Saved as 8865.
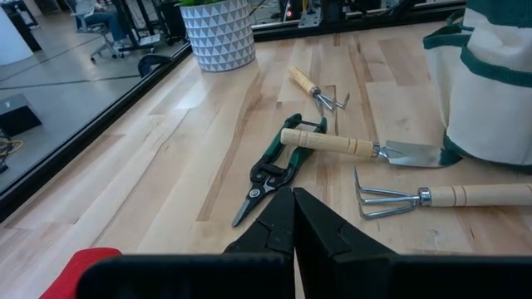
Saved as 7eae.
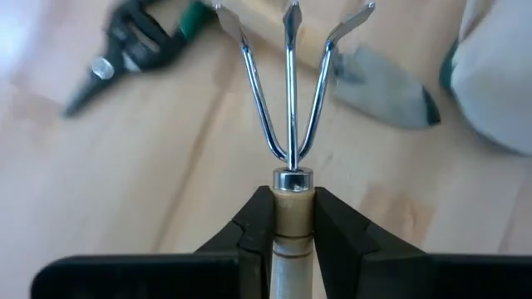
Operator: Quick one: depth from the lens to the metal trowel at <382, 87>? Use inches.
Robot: 6.5 inches.
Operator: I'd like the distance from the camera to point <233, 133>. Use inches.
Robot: 6.2 inches.
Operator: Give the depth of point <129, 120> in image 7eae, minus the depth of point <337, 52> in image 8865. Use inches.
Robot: -15.0 inches.
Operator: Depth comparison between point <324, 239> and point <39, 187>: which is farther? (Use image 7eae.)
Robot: Point <39, 187>.
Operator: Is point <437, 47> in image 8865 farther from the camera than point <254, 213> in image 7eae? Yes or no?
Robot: Yes.
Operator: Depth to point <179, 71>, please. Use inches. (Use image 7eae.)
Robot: 6.3 inches.
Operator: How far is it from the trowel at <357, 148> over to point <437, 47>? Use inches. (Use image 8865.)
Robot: 4.3 inches.
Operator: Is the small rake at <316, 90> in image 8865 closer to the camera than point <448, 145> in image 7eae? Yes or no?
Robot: No.
